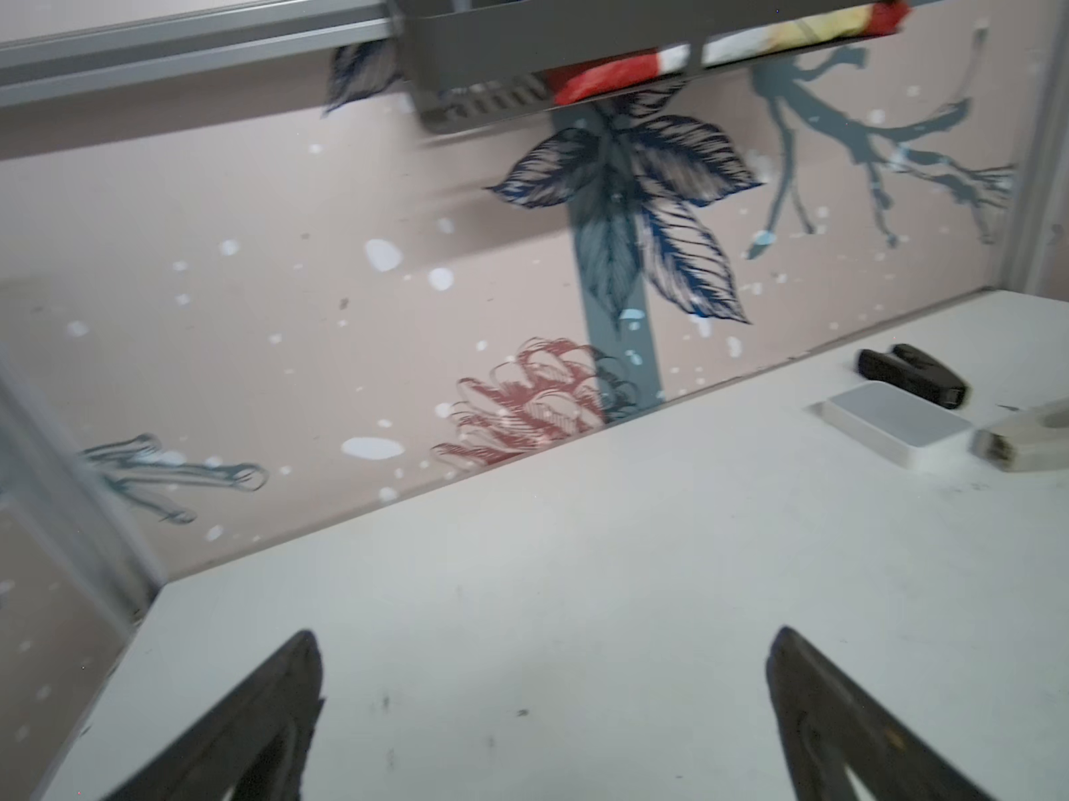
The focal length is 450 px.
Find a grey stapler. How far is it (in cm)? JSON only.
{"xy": [1057, 435], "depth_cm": 35.6}
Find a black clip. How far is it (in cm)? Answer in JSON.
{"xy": [906, 368], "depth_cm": 46.9}
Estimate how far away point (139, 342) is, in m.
0.42
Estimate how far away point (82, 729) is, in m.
0.34
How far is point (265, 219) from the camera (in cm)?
41.8
